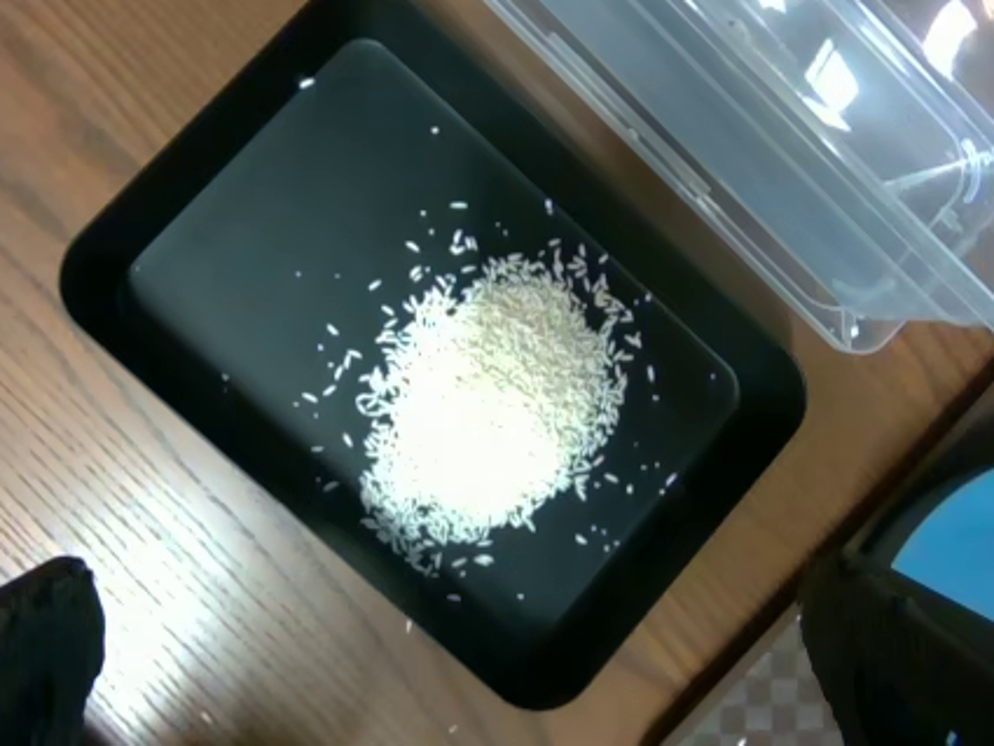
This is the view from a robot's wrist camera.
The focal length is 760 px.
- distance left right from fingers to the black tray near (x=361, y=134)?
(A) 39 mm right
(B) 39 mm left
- (B) 39 mm left
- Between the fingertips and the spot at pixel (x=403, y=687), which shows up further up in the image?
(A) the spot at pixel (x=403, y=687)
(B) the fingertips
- (B) the fingertips
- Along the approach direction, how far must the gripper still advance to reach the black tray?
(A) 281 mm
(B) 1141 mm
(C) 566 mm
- (A) 281 mm
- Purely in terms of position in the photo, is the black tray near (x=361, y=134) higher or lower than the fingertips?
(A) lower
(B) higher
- (B) higher
